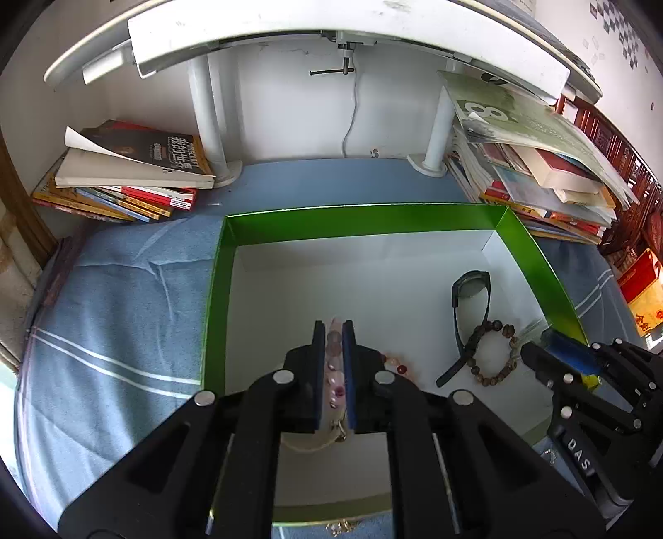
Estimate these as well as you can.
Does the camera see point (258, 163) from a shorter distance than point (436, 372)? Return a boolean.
False
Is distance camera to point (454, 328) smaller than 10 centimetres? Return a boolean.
False
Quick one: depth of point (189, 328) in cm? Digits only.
19.9
